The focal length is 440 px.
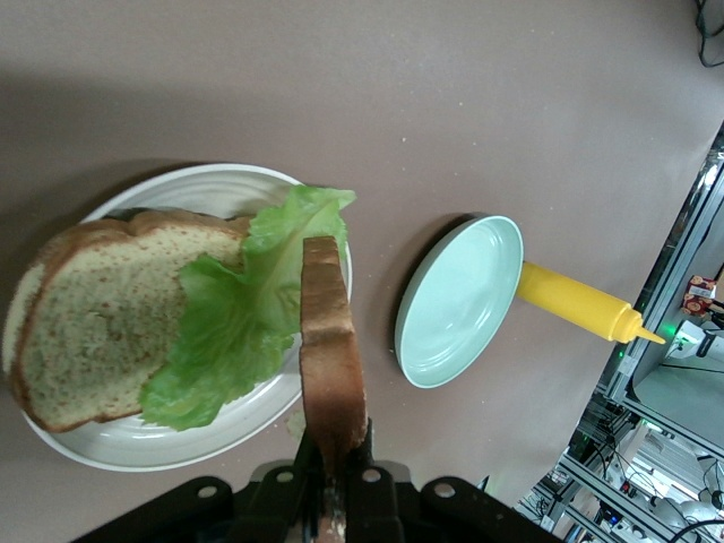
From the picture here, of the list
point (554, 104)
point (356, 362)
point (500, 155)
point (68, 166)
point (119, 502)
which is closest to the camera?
point (356, 362)

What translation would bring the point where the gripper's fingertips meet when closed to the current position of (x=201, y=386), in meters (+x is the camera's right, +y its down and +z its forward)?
(-0.080, -0.001, 0.077)

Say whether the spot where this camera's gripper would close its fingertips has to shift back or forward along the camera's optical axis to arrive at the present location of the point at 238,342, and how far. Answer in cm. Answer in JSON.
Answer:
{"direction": "forward", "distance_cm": 8.4}

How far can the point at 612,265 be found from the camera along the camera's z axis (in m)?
0.92

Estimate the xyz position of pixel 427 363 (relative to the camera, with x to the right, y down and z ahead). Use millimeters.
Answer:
(69, 99, 496)

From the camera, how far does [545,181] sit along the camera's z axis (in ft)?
1.78

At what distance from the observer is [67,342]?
0.621 ft

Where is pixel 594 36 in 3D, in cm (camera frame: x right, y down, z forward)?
(25.3, -26.6, 48.1)

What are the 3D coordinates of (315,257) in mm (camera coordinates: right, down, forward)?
(-21, -8, 183)

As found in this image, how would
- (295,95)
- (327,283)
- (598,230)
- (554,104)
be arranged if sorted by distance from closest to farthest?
(327,283), (295,95), (554,104), (598,230)

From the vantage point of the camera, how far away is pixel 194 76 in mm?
224

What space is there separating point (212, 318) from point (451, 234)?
25.2 cm

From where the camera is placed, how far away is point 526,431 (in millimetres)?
989

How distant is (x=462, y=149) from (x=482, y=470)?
709 millimetres

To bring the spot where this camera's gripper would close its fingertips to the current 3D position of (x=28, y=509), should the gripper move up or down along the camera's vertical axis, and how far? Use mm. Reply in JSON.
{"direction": "down", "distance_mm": 76}

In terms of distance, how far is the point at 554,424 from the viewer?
1175 mm

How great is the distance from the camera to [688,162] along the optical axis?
1.01 meters

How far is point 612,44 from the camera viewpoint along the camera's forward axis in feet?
1.70

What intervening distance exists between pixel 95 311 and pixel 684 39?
0.87 metres

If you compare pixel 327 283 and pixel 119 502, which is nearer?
pixel 327 283

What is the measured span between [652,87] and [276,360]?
2.319 feet

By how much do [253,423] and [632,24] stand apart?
0.62 metres

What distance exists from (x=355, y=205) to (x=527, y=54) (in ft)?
0.77

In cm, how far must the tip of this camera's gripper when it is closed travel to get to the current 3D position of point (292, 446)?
26.4

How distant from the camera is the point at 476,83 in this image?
37.7cm

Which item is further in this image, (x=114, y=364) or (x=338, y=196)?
(x=338, y=196)
